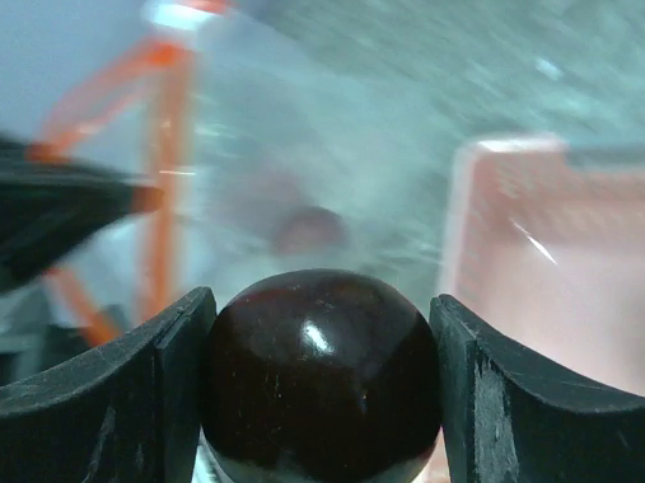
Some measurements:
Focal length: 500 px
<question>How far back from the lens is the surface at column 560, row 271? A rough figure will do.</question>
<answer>37 cm.</answer>
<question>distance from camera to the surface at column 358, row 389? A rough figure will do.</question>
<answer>11 cm.</answer>
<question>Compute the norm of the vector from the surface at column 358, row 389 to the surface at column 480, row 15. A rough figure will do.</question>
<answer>47 cm.</answer>
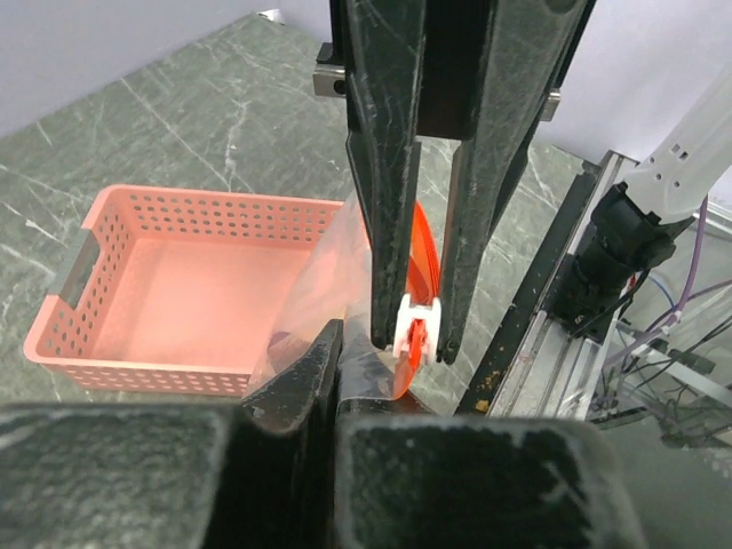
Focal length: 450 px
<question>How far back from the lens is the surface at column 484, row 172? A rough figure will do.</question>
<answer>9 cm.</answer>
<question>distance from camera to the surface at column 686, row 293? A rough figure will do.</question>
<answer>57 cm.</answer>
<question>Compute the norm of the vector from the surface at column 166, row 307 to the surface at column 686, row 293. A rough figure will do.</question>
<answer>64 cm.</answer>
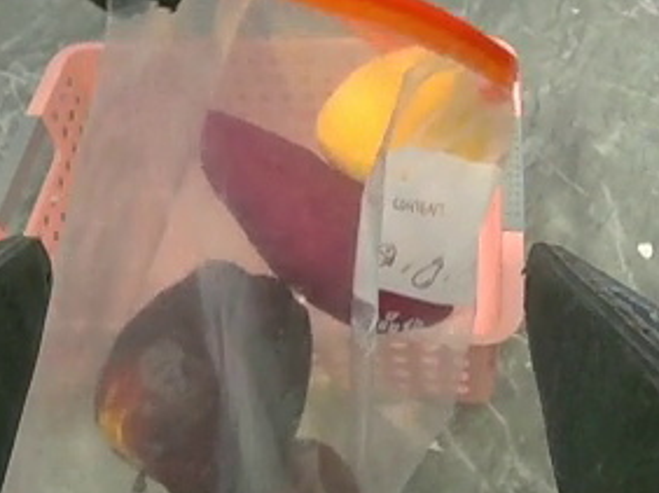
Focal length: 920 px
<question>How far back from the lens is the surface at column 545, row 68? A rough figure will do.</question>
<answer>64 cm.</answer>
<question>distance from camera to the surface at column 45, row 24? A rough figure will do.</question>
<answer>74 cm.</answer>
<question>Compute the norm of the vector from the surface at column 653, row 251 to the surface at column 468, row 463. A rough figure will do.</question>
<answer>17 cm.</answer>
